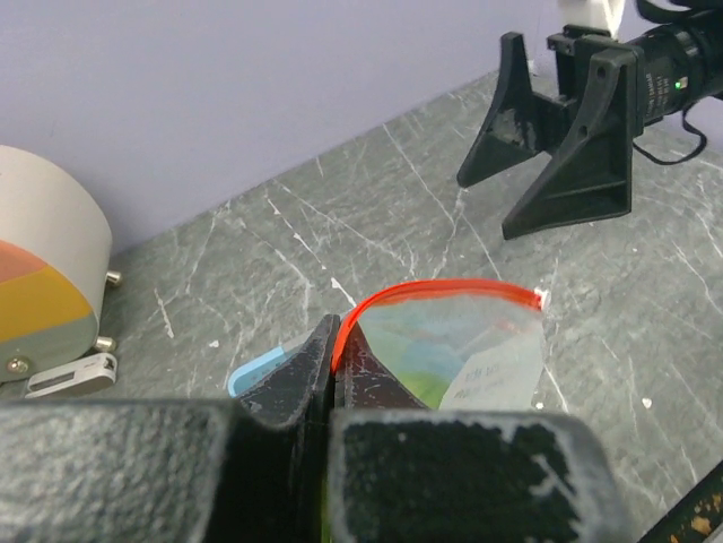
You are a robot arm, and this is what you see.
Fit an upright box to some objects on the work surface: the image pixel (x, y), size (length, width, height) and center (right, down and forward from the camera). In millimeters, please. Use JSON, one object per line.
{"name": "white gray plastic device", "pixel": [96, 372], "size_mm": [107, 37, 27], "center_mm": [-358, 140, 547]}

